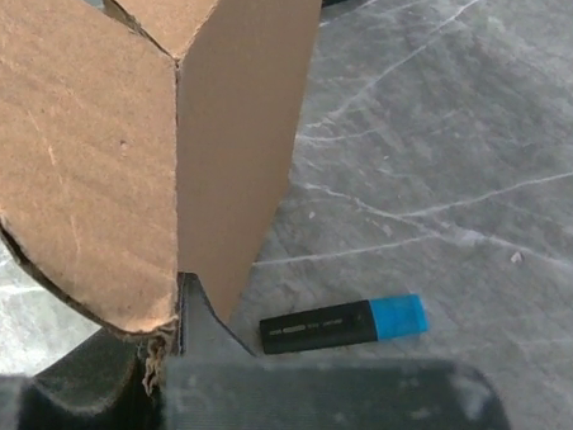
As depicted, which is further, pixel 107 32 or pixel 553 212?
pixel 553 212

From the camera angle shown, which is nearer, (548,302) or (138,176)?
(138,176)

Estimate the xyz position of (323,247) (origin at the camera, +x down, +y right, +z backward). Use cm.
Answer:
(2.4, 2.5, -40.8)

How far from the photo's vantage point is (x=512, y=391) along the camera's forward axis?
0.362 meters

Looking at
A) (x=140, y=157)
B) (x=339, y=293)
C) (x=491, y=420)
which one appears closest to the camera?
(x=491, y=420)

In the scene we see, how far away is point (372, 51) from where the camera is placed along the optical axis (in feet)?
1.617

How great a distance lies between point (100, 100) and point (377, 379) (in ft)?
0.229

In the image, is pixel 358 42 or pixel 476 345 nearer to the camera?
pixel 476 345

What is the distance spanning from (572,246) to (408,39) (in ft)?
0.702

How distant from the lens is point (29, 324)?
1.248ft

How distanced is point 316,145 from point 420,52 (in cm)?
12.8

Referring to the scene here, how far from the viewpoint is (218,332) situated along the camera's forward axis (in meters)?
0.097

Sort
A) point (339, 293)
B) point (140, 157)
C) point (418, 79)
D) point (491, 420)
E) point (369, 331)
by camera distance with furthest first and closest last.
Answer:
point (418, 79) > point (339, 293) > point (369, 331) > point (140, 157) > point (491, 420)

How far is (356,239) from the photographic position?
16.15 inches

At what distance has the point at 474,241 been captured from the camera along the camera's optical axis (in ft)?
1.342

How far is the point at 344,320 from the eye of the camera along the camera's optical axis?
0.368 metres

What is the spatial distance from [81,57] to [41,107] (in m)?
0.012

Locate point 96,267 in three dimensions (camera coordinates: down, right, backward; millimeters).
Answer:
(8, -29, -80)

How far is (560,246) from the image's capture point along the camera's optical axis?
40.7 cm

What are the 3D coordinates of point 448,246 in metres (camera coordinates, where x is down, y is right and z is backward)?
(0.022, 0.110, -0.407)

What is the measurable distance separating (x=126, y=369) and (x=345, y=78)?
0.431 metres

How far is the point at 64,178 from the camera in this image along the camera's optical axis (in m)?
0.080

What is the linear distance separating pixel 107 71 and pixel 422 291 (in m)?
0.335
